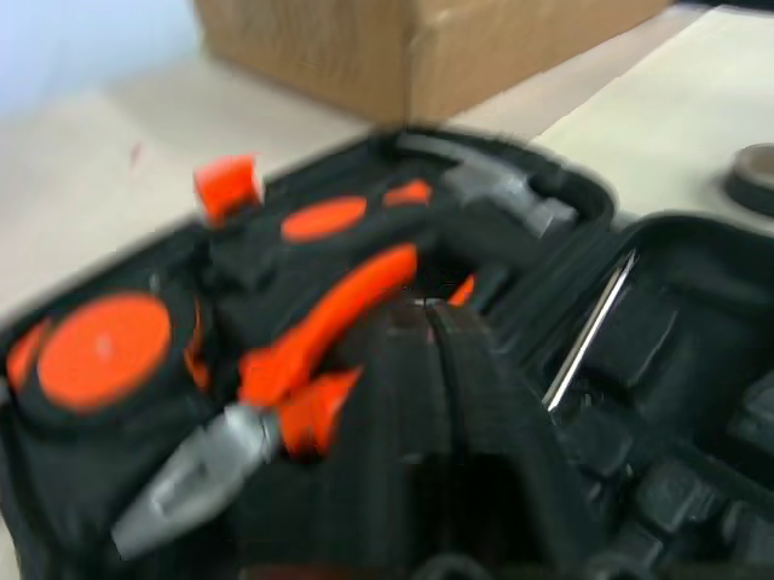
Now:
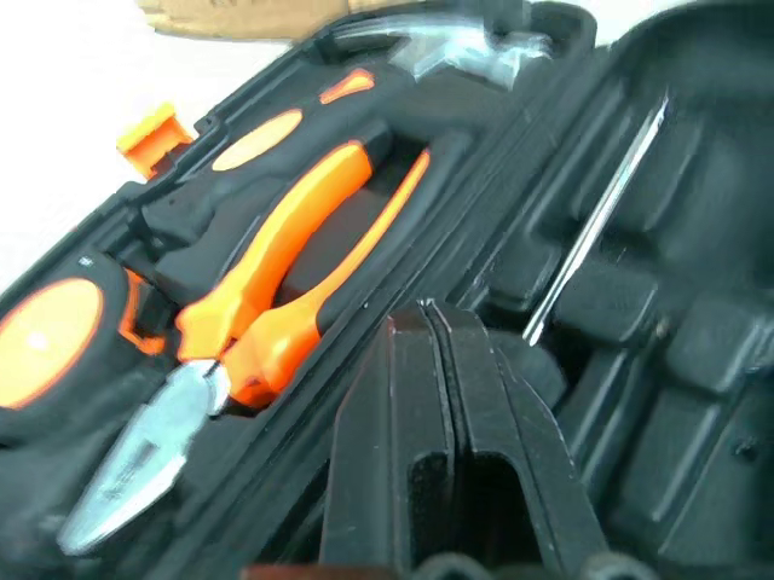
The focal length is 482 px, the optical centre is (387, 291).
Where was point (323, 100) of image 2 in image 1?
[384, 199]
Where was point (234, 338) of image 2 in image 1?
[288, 393]
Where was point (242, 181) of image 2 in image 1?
[304, 249]
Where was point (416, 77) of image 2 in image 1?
[464, 202]
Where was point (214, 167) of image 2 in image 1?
[281, 229]
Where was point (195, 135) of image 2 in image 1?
[264, 191]
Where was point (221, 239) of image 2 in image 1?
[282, 298]
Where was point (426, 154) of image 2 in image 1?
[472, 277]
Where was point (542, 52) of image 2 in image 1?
[569, 218]
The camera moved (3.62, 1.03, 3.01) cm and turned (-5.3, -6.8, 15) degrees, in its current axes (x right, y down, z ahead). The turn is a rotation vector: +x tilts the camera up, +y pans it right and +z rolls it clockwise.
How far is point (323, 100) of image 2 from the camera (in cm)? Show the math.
Match in image 1: (384, 199)
Lens distortion: small
With the camera's turn undone = (384, 199) rotated by (5.3, 6.8, -15) degrees = (411, 148)
Disparity in x = 411 - 323 = 88 px
Pixels from centre = 411 - 387 = 24 px
Depth = (focal length * move right - pixels from centre * move ahead) / disparity = (482 * 3.62 - 24 * 3.01) / 88 = (1744.84 - 72.24) / 88 = 1672.6 / 88 = 19.0 cm
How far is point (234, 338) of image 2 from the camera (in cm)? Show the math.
Match in image 1: (288, 393)
Lens distortion: small
With the camera's turn undone = (288, 393) rotated by (5.3, 6.8, -15) degrees = (370, 361)
Disparity in x = 370 - 234 = 136 px
Pixels from centre = 370 - 387 = -17 px
Depth = (focal length * move right - pixels from centre * move ahead) / disparity = (482 * 3.62 - (-17) * 3.01) / 136 = (1744.84 - (-51.17)) / 136 = 1796.01 / 136 = 13.2 cm
